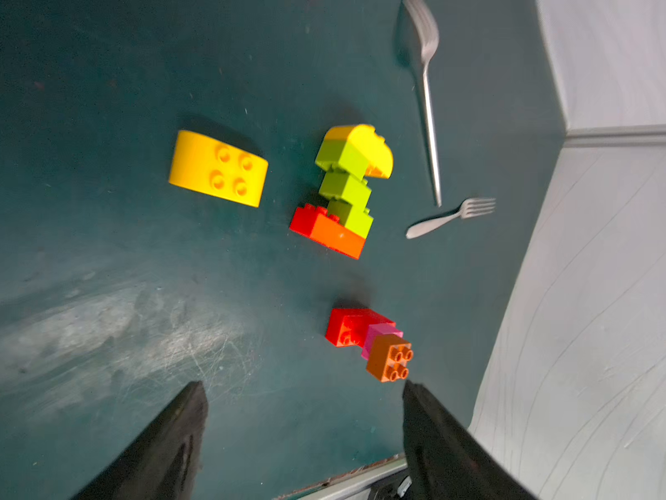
Input: What's the camera's distance to pixel column 395, row 150 (centimetres)? Just the number.
Output: 31.2
Input: Depth of pixel column 259, row 159 from the viewer (centimetres)? Just the number.
Output: 18.7
Input: From where this photo was taken, how far away is pixel column 393, row 463 (centimetres)? Just the number.
Output: 48.4
Input: Let me know the depth of pixel column 478, row 34. In centimetres, please. Just the number.
Output: 37.0
Input: When you look at this photo, can you tell me which of the two, pixel column 603, row 401 or pixel column 577, row 181, is positioned farther away from the camera that took it?
Output: pixel column 577, row 181
Input: depth of pixel column 282, row 333
In centimetres, please. Just the number.
Output: 26.3
Input: Next, the distance between pixel column 393, row 463 and pixel column 282, row 333. In centimetres, please. Just the number.
Output: 36.9
Input: Roughly how far is pixel column 478, row 34 from pixel column 259, row 159 in the actual scene (centimetres)? Just the number.
Output: 35.8
